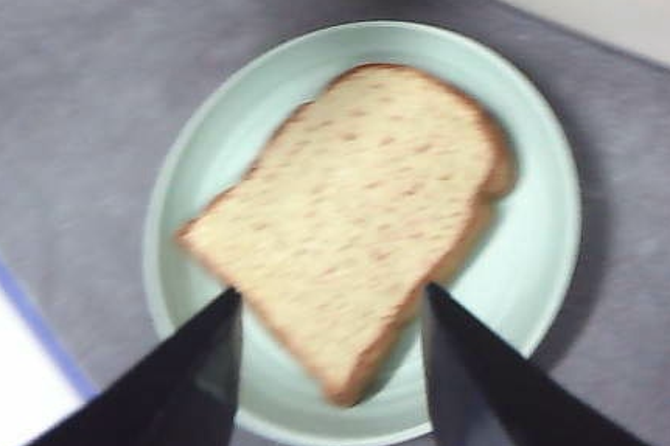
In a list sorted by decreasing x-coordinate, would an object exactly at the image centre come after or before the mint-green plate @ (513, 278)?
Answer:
after
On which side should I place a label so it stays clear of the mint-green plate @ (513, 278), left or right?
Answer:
left
